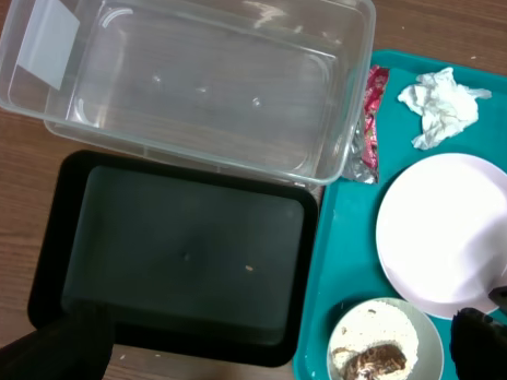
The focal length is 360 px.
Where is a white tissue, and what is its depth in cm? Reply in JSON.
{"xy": [437, 98], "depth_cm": 40.3}
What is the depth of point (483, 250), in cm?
41.8
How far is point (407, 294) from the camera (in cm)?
40.2
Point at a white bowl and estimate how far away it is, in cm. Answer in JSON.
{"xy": [432, 363], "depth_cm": 37.5}
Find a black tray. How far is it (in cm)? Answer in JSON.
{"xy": [177, 245], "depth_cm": 39.7}
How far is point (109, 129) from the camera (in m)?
0.404
